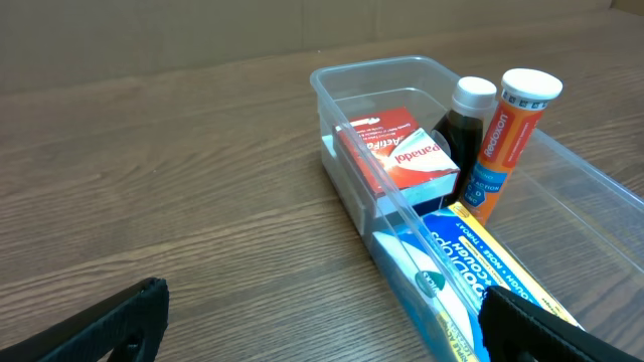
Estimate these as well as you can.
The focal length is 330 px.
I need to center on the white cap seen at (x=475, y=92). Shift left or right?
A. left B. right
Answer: B
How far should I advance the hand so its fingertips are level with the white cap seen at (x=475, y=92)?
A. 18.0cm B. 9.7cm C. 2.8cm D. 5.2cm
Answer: A
